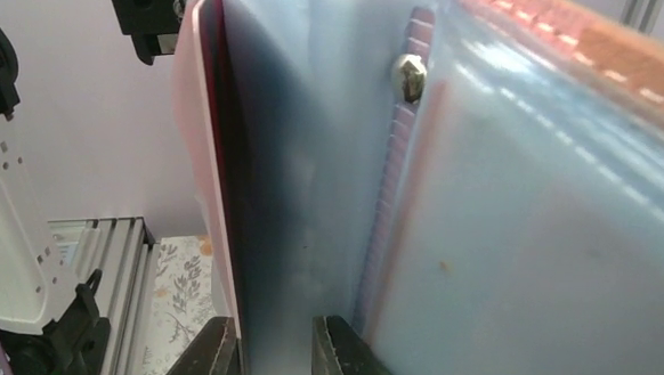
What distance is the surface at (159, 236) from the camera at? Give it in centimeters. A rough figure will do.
80cm

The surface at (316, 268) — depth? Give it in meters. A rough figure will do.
0.11m

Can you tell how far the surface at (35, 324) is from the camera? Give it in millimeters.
403mm

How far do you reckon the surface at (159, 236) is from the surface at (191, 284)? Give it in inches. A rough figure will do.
7in

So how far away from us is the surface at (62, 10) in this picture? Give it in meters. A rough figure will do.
0.57m

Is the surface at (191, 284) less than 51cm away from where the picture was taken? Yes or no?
no

